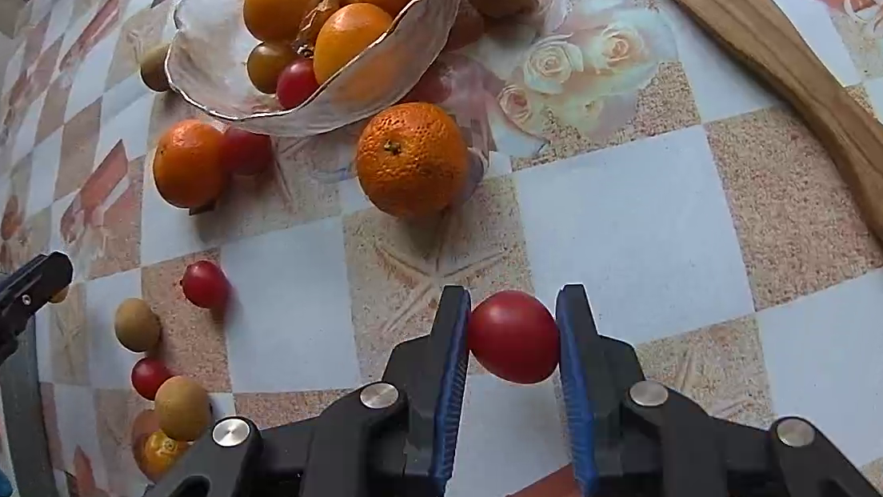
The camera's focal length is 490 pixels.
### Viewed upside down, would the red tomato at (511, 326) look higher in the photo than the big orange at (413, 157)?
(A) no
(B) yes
B

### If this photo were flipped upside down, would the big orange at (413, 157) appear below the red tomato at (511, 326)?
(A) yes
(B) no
A

